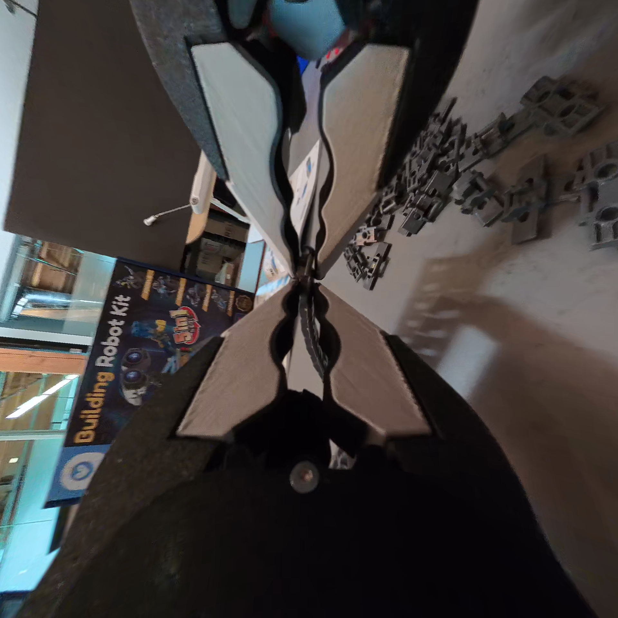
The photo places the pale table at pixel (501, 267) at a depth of 12.7cm.
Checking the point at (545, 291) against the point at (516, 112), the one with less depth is the point at (545, 291).
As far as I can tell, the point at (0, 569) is 292.5cm from the camera.
